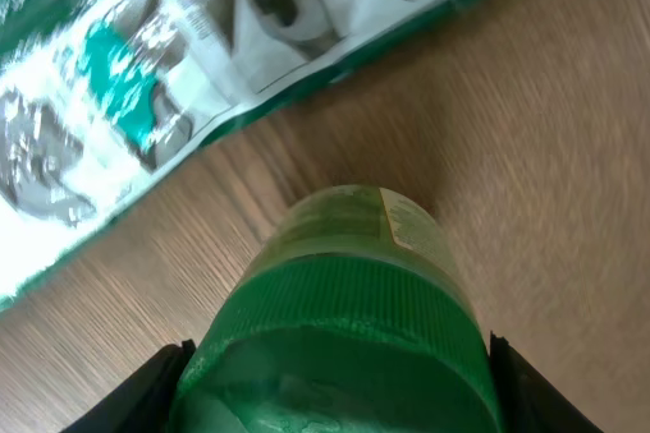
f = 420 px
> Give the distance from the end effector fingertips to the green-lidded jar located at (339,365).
2.5 cm.
